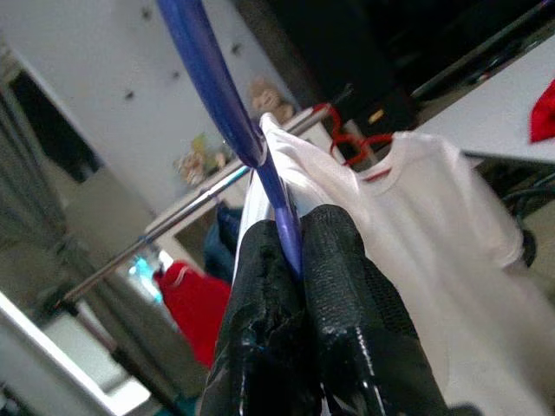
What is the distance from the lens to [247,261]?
73mm

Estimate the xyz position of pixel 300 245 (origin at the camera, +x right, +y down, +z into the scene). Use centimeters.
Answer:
(0.5, 0.9, 7.8)

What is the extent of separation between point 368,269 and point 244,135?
0.035m

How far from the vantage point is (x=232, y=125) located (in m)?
0.063

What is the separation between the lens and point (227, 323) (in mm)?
60

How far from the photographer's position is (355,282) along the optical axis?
0.062 metres

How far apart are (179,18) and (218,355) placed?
0.180 feet

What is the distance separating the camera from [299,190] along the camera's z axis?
11.8cm

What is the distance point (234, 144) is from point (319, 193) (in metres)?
0.059

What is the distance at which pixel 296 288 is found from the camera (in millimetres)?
69

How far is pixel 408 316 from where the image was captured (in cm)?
6.3

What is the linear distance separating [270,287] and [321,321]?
0.011m

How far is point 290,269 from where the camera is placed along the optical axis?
2.88 inches

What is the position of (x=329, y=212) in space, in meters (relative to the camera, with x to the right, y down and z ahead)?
(0.013, 0.002, 0.088)

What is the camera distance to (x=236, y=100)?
0.062 metres

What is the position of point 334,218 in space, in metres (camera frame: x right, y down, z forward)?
(0.013, 0.004, 0.084)
